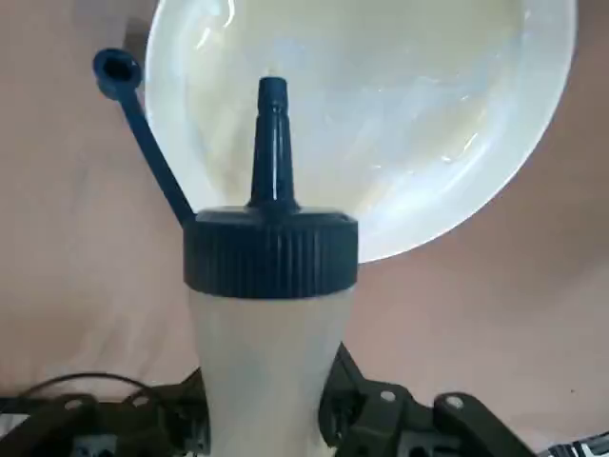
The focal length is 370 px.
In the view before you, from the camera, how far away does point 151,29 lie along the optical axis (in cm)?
13.8

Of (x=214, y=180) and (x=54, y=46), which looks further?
(x=214, y=180)

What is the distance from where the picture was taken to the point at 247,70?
0.532 feet

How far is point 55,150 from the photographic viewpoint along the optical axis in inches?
7.09

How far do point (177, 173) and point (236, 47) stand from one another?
65 millimetres

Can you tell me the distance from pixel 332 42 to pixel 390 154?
6.7cm

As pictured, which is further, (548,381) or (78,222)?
(548,381)

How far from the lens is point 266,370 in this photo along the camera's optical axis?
0.093 metres

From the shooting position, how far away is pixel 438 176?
208 mm

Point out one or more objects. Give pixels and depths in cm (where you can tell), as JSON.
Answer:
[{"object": "white IKEA plate", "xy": [409, 125], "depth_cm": 18.9}, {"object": "transparent sauce bottle", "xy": [258, 352]}]

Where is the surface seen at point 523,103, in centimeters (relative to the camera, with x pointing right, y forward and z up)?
(10.2, 17.2, 6.1)

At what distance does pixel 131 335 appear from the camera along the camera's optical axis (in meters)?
0.295

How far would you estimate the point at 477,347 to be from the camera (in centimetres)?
38.2

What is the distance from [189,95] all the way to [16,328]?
0.784 feet

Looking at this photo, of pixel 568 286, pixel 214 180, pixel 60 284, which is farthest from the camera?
pixel 568 286

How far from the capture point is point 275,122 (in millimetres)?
102

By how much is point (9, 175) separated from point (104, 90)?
7.5 centimetres

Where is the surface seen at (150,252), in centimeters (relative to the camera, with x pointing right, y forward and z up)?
(-10.0, 23.5, -1.3)
